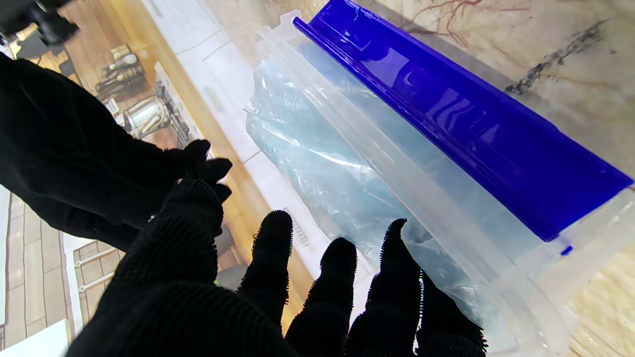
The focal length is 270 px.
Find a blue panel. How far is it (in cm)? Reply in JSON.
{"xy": [461, 124], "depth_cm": 10.2}
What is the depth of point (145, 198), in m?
0.14
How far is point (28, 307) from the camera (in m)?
0.40
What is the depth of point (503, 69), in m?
0.11
